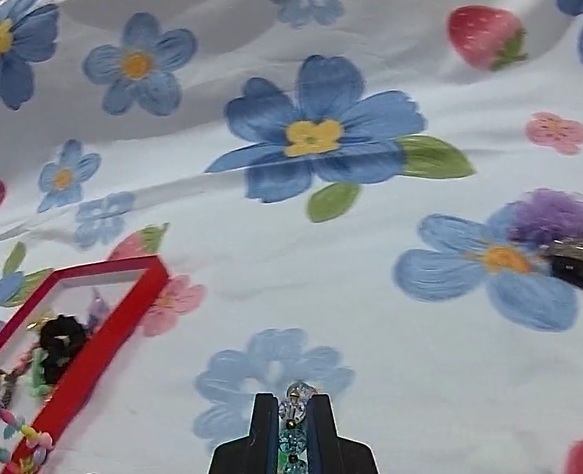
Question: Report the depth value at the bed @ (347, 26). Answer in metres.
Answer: About 0.550 metres.

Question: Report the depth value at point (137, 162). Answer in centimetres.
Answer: Somewhere near 62.5 centimetres.

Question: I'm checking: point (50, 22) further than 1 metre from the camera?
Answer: No.

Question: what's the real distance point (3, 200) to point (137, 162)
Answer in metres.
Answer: I get 0.343 metres.

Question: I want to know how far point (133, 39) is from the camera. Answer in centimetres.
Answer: It's 57.9 centimetres away.

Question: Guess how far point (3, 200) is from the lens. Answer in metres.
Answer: Roughly 0.710 metres from the viewpoint.

